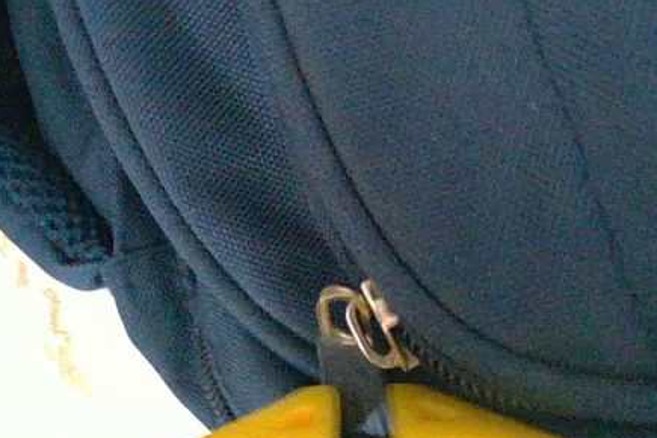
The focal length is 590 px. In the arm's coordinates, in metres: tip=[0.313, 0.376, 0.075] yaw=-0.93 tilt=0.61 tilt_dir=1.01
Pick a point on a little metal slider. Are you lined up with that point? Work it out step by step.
Little metal slider: pixel (366, 328)
Spot straight below the gripper: (366, 415)
Gap right in the image: about 0.002 m
Gap up in the image: about 0.014 m
Image right, in the arm's axes = (cos(yaw), sin(yaw)) = (cos(-0.93), sin(-0.93)) = (0.598, -0.802)
Image up, in the arm's axes = (-sin(yaw), cos(yaw)) = (0.802, 0.598)
Move = gap right * image right + gap up * image up = 0.002 * (0.598, -0.802) + 0.014 * (0.802, 0.598) = (0.012, 0.007) m
Goal = tip + move = (0.313, 0.376) + (0.012, 0.007) = (0.325, 0.383) m
Length of the move = sqrt(0.012^2 + 0.007^2) = 0.014 m
Lined up (within 0.02 m)? 0.014 < 0.02, so yes
